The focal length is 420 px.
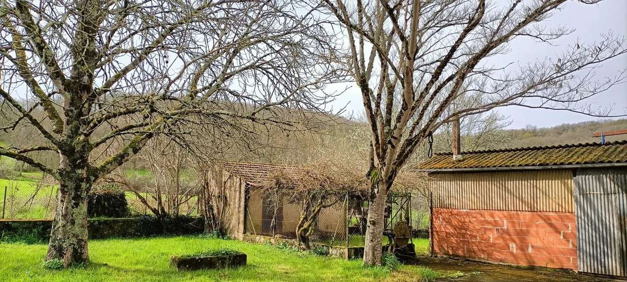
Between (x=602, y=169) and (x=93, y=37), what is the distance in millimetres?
12479

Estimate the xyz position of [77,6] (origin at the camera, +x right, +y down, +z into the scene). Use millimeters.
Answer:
(-3119, -1775, 5570)

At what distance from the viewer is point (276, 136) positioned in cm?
1023

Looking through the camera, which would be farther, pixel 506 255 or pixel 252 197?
pixel 252 197

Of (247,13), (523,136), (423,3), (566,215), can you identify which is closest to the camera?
(247,13)

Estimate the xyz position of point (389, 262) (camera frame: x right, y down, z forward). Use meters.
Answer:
(1.91, 3.09, 10.68)

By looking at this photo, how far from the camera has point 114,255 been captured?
1089cm

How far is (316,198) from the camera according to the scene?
13.5m

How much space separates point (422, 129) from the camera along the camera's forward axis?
1006cm

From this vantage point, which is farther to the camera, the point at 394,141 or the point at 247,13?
the point at 394,141

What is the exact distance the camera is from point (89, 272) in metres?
8.18

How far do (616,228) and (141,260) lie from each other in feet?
40.1

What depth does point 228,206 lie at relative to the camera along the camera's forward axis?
17.5 meters

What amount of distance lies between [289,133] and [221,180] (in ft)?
34.5

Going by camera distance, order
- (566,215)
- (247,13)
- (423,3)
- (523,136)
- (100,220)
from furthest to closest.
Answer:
(523,136), (100,220), (566,215), (423,3), (247,13)

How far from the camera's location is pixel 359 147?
2555 cm

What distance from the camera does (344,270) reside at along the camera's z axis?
1009 centimetres

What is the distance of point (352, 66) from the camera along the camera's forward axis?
35.2ft

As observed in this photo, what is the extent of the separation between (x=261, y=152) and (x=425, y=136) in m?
3.94

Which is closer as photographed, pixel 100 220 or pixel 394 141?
pixel 394 141

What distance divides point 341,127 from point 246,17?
10.4 feet

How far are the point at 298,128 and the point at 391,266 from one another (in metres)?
4.29

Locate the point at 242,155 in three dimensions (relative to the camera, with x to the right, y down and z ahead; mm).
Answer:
(-1675, 352, 9992)
